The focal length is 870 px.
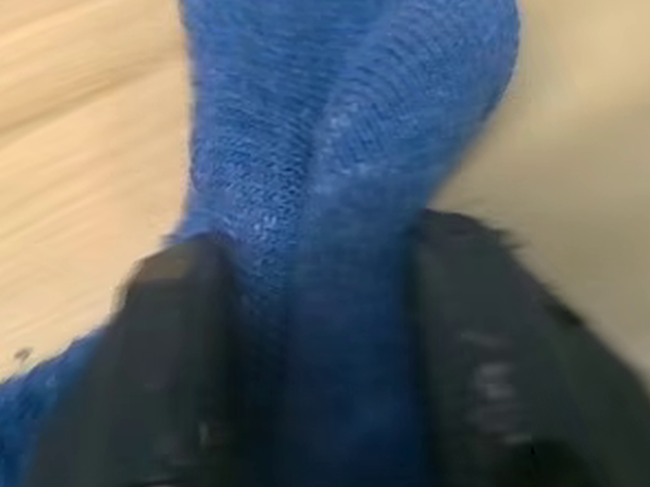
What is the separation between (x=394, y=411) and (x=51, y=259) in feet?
0.189

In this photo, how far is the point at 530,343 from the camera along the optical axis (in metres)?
0.078

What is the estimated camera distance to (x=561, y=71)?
0.413 ft

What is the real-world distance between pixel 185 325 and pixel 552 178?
6.1 cm

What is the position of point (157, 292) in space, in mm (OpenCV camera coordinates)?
(-17, 5, 88)

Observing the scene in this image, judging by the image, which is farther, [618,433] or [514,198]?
[514,198]

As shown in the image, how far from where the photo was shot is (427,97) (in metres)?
0.102

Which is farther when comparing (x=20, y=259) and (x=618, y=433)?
(x=20, y=259)

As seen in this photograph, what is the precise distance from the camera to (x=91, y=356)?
0.275ft

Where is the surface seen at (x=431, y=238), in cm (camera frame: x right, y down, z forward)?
(1.2, -0.1, 9.7)

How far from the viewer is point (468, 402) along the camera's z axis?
7.2 centimetres

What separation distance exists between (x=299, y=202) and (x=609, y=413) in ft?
0.143

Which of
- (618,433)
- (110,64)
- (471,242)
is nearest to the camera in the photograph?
(618,433)

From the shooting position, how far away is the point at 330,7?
10.8 cm

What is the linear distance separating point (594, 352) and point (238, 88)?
0.051 meters

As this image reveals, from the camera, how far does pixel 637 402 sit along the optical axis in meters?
0.075

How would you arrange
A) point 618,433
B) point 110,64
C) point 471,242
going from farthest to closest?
1. point 110,64
2. point 471,242
3. point 618,433

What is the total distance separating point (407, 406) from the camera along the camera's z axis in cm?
9.0

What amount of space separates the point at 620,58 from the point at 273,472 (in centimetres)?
7.7

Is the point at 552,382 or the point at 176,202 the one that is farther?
the point at 176,202

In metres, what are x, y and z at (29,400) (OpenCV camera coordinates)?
(-0.033, 0.018, 0.096)

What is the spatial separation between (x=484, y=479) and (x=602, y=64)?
7.6cm

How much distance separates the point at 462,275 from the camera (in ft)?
0.294
